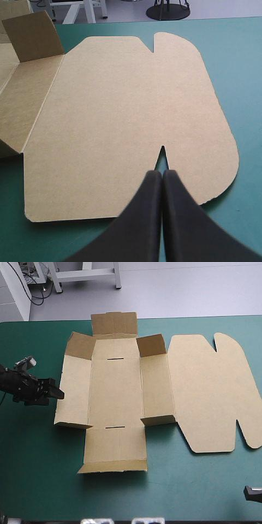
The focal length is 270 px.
camera to the box at pixel x=25, y=93 distance pls
[1] 455 mm
[2] 771 mm
1
Measure the sideways offset of the box at pixel x=25, y=93 from the jaws.
[1] left 221 mm
[2] right 221 mm
1
